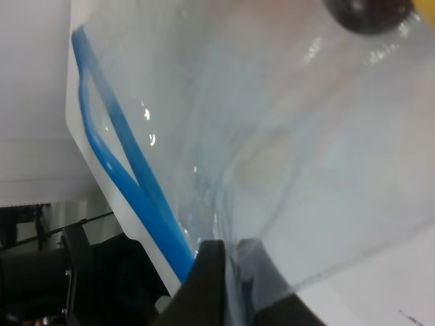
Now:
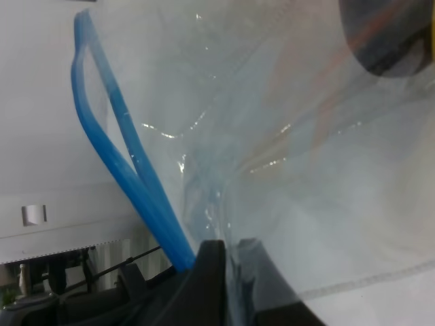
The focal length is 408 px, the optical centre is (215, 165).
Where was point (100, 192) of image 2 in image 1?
[57, 149]
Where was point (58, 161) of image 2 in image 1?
[12, 111]
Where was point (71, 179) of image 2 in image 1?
[24, 131]
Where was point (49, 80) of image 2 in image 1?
[9, 21]
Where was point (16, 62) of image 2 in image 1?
out of view
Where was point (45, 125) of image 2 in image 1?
[0, 69]
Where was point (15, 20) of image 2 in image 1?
out of view
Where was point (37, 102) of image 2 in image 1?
out of view
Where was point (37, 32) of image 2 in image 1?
out of view
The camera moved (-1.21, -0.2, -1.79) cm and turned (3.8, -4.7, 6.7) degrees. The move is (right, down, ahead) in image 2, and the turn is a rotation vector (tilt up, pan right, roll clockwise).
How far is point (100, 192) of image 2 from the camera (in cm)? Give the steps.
Match in image 1: (57, 149)
Lens distortion: small
Corrected for the turn = (57, 149) rotated by (-3.8, 4.7, -6.7) degrees = (95, 192)
Disparity in x = 95 - 100 = -5 px, too small to triangulate
Depth ≈ 167.4 cm
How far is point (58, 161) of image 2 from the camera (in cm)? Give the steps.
Match in image 1: (12, 111)
Lens distortion: small
Corrected for the turn = (12, 111) rotated by (-3.8, 4.7, -6.7) degrees = (50, 161)
Disparity in x = 50 - 58 = -8 px, too small to triangulate
Depth ≈ 99.2 cm
